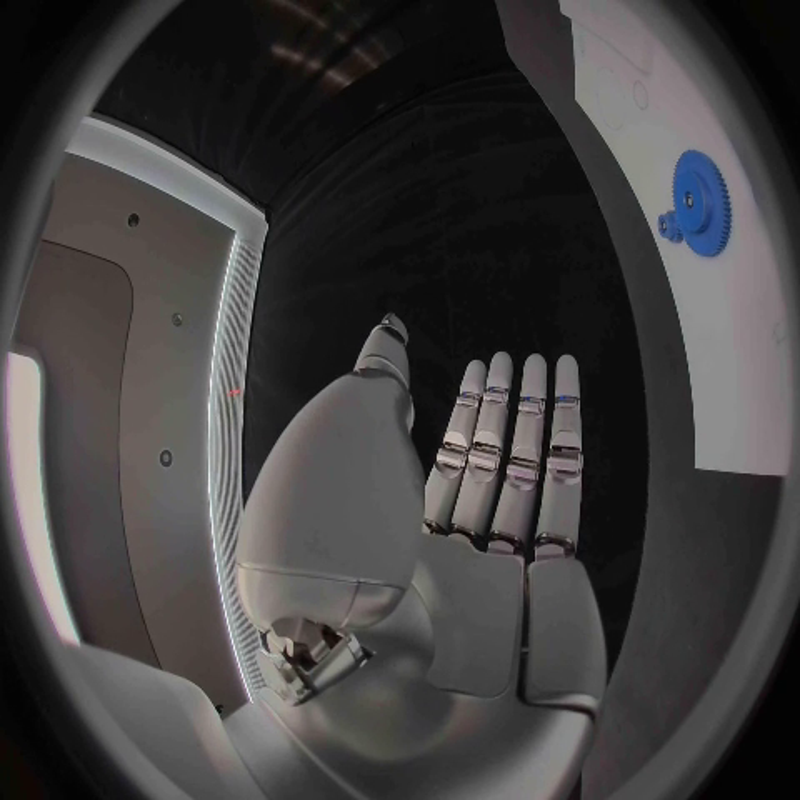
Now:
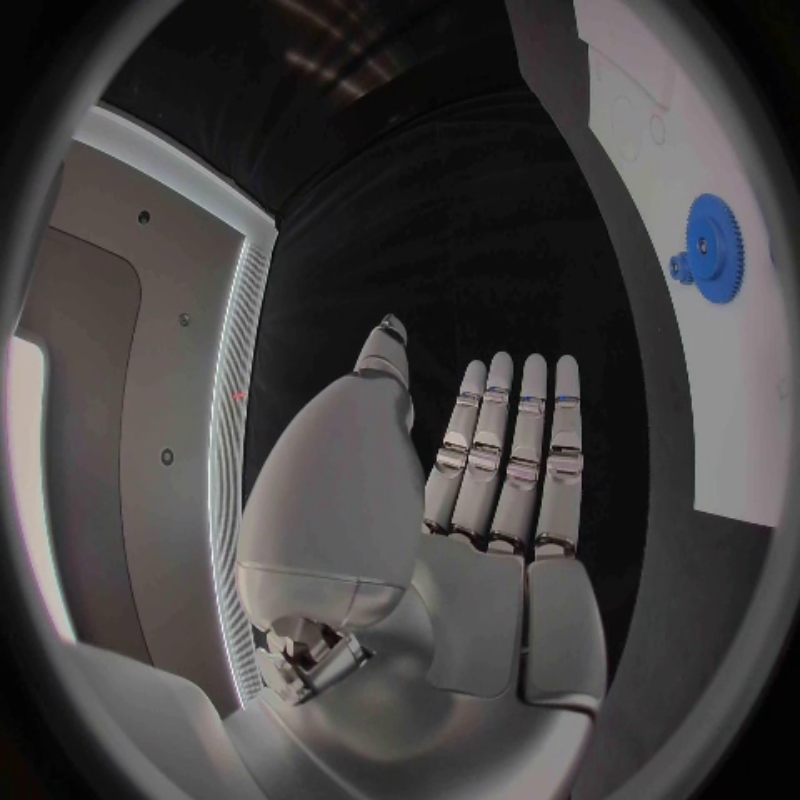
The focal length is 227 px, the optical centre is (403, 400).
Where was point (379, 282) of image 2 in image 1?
[371, 267]
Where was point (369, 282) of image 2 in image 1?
[361, 268]
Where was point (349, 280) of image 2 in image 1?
[341, 268]
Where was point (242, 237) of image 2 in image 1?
[232, 232]
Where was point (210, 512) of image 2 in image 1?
[211, 511]
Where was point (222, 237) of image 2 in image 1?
[212, 234]
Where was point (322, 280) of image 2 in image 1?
[314, 270]
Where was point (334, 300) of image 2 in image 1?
[326, 289]
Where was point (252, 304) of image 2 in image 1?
[245, 299]
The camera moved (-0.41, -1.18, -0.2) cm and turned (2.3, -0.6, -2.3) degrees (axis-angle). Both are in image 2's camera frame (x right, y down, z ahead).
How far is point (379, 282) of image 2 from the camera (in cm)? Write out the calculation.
Same point in image 1: (371, 267)
Lens distortion: too large to triangulate
Depth by eye ≈ 67.6 cm
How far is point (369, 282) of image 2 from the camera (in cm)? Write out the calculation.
Same point in image 1: (361, 268)
Lens distortion: too large to triangulate
Depth by eye ≈ 69.6 cm
